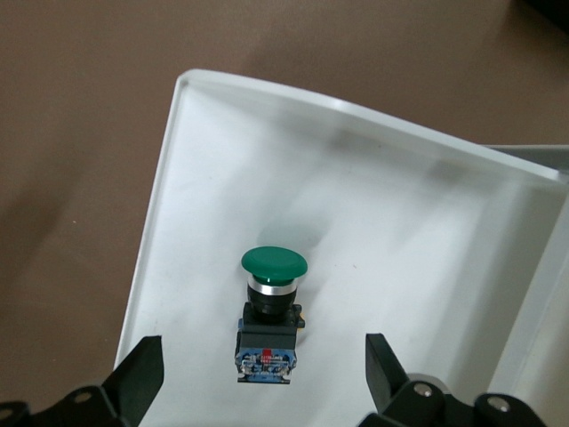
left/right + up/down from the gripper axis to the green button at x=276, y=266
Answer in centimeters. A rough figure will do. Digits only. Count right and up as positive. (1, 3)
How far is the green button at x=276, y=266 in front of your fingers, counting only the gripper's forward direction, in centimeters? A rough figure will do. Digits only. 3
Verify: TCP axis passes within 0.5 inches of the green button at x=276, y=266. Nope
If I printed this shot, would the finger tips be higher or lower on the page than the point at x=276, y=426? Higher
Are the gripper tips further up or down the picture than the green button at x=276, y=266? Down
